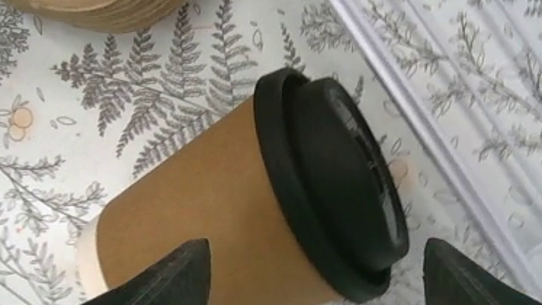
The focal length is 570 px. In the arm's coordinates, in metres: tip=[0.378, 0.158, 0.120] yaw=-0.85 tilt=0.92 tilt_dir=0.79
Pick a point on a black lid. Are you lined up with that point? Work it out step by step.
Black lid: at (334, 186)
Going straight down, the gripper lands at: (322, 246)
Offset right in the image ≈ 0.004 m
Offset up in the image ≈ 0.018 m
Image right, in the arm's axes = (cos(yaw), sin(yaw)) = (cos(-0.85), sin(-0.85)) = (0.660, -0.751)
Image up, in the arm's axes = (-sin(yaw), cos(yaw)) = (0.751, 0.660)
Move = offset right × image right + offset up × image up = 0.004 × (0.660, -0.751) + 0.018 × (0.751, 0.660) = (0.016, 0.009) m
Goal = tip + move = (0.378, 0.158) + (0.016, 0.009) = (0.394, 0.167) m
Distance to move = √(0.016² + 0.009²) = 0.018 m
Lined up (within 0.02 m)? 0.018 < 0.02, so yes
